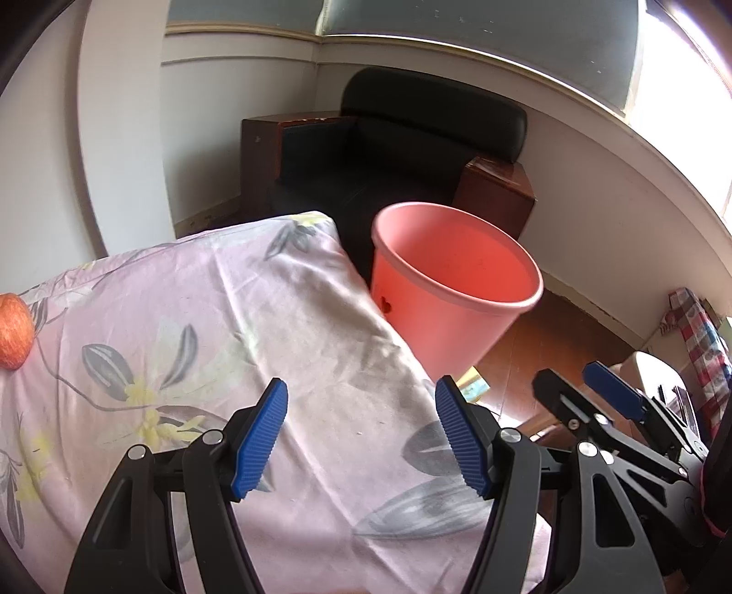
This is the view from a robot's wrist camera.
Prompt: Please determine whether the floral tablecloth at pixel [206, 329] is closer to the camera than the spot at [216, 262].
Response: Yes

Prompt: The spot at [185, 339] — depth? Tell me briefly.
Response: 21.0 cm.

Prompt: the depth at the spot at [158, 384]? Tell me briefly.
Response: The camera is 17.6 cm from the spot at [158, 384].

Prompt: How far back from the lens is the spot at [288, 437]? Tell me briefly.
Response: About 17.3 cm.

